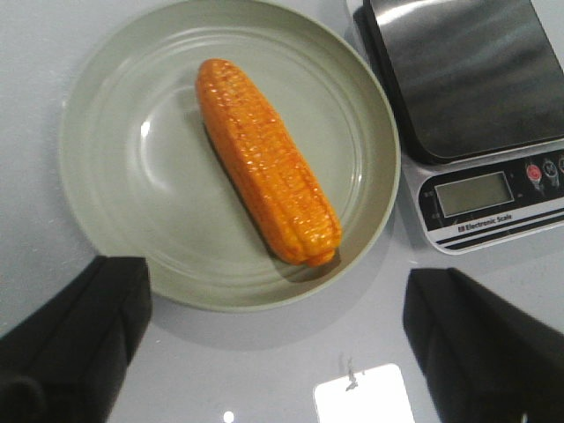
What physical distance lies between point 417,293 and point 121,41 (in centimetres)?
23.8

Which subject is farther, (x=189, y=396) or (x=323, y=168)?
(x=323, y=168)

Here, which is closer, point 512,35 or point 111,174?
point 111,174

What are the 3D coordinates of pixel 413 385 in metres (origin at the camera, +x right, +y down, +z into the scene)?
(0.079, 0.117, 0.263)

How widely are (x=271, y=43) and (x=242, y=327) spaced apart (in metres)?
0.189

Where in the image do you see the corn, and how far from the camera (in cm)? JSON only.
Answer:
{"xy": [264, 163], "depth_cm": 23.6}

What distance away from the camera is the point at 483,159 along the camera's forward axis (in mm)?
292

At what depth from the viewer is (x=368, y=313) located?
0.889ft

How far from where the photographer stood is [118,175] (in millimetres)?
253

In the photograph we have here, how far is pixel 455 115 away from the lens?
28.2 centimetres

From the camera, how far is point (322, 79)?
0.301 metres

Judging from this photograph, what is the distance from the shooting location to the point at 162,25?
27.7cm

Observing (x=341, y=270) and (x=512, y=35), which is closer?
(x=341, y=270)

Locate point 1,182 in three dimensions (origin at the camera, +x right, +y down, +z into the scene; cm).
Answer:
(-15.9, -0.5, 24.7)

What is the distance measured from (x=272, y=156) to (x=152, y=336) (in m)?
0.120

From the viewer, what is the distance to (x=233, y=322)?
25.2 cm

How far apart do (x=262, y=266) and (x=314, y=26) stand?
0.163m

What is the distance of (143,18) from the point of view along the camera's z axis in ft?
0.875

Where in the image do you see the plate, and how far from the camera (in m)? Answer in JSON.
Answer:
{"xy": [122, 176], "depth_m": 0.253}
